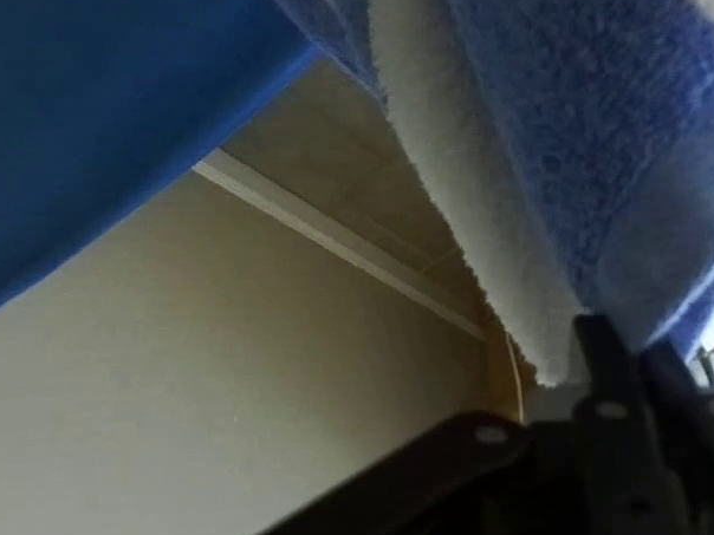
<question>Using depth, how far is pixel (x=99, y=477) from pixel (x=603, y=344)? No need to be exact. Reply in plain English.</question>
<answer>About 122 cm.</answer>
<question>Depth of pixel (x=603, y=344) from the viewer? No need to be exact. Reply in plain English.</question>
<answer>Close to 15 cm.</answer>
<question>Say how far pixel (x=293, y=432) is from pixel (x=291, y=441). No need to be exact. Reply in plain English.</question>
<answer>roughly 2 cm</answer>
<question>Depth to pixel (x=31, y=331), please. No need to be exact. Reply in plain English.</question>
<answer>Roughly 131 cm from the viewpoint.</answer>
<question>Determine whether pixel (x=99, y=477) is positioned at a distance of less than 60 cm from the camera. Write 1 for yes and 0 for no.</question>
<answer>0</answer>
<question>Can you tell how far pixel (x=291, y=441) is from the camera? No need to be exact. Reply in plain English.</question>
<answer>157 cm, roughly.</answer>
<question>Is pixel (x=293, y=432) at less than 300 cm from the camera? Write 1 for yes and 0 for no.</question>
<answer>1</answer>
